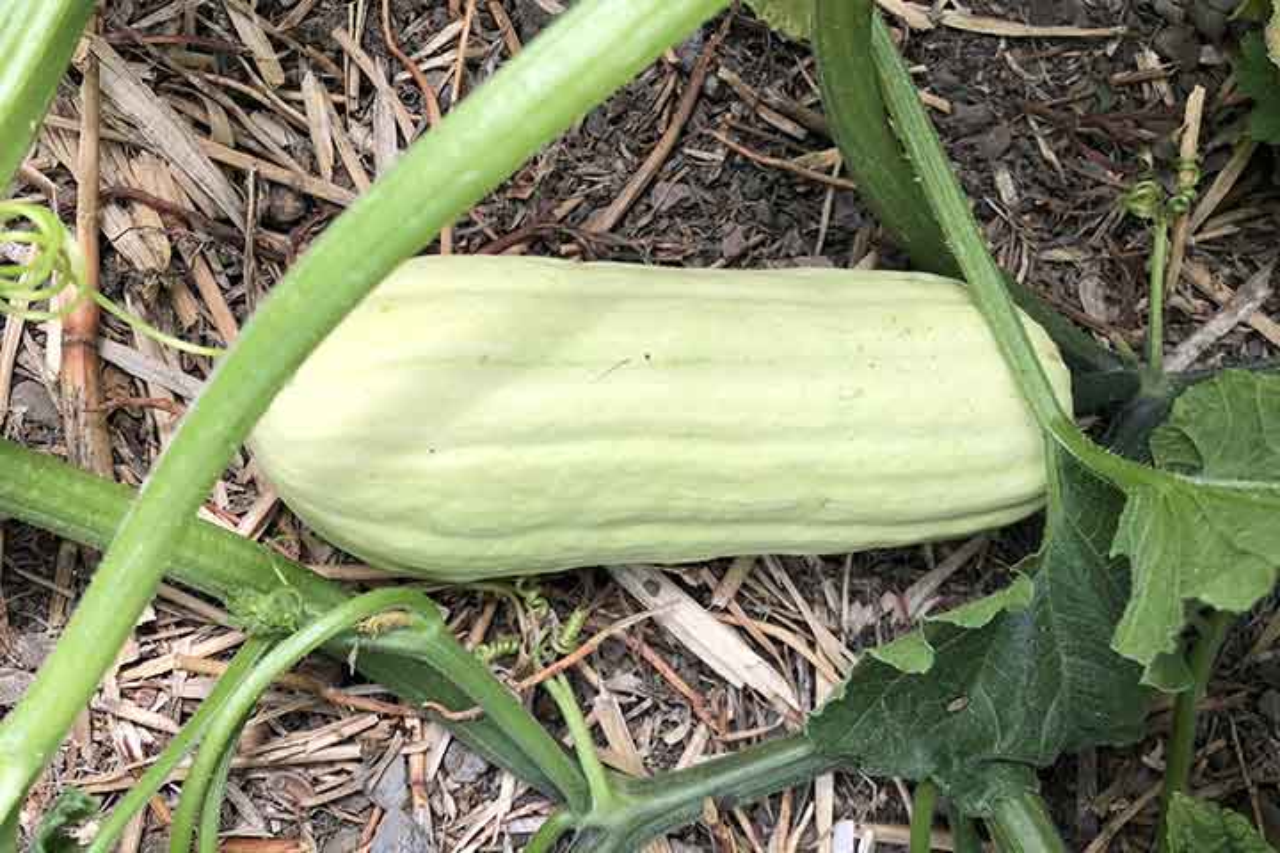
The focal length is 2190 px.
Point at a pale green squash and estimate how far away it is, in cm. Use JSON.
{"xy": [649, 414], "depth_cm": 59.4}
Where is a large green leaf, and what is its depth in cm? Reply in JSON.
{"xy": [1005, 670], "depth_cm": 61.4}
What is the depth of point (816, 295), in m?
0.62
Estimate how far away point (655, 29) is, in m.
0.50
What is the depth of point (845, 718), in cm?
61.4
